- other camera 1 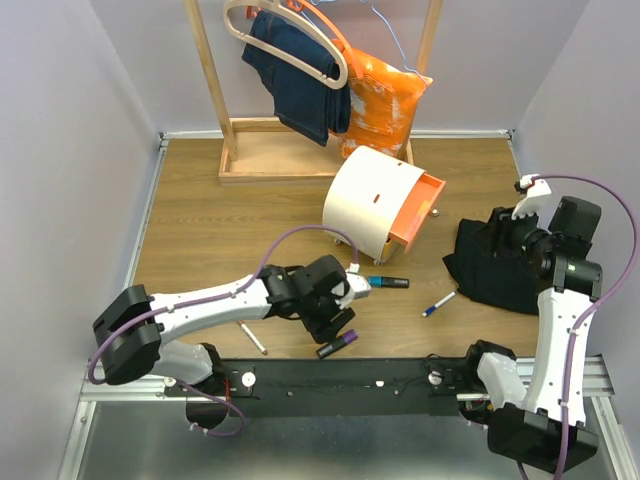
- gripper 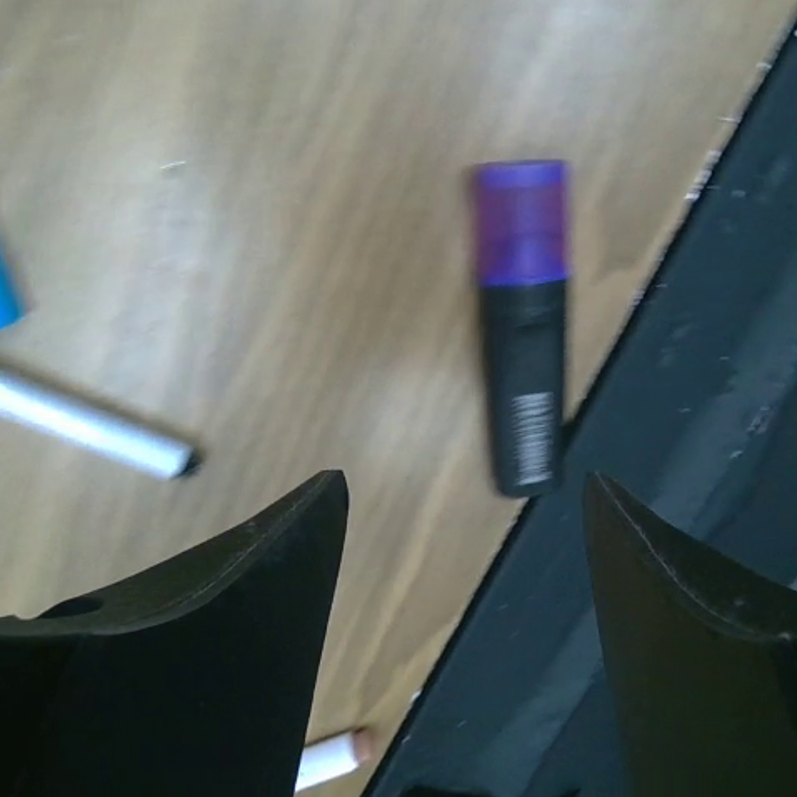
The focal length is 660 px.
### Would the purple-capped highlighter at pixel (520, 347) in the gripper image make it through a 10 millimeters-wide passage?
No

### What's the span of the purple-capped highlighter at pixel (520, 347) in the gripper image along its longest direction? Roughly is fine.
104 millimeters

